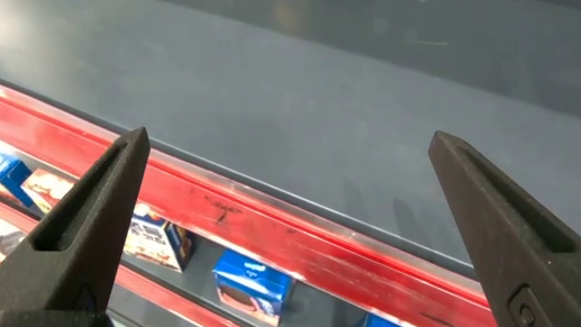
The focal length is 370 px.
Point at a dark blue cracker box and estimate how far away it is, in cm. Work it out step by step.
Location: (253, 287)
Edge pixels: (214, 269), (284, 302)
Size in the image = sqrt((284 - 214)**2 + (302 - 269)**2) = 77 px
True size ~ 9.1 cm
Depth = focal length * true size / size in the image = 370 * 9.1 / 77 = 43.7 cm
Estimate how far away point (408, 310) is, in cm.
21.1
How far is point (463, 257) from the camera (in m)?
0.195
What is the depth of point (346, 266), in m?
0.215
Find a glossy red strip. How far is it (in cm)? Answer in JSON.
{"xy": [328, 259], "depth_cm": 21.8}
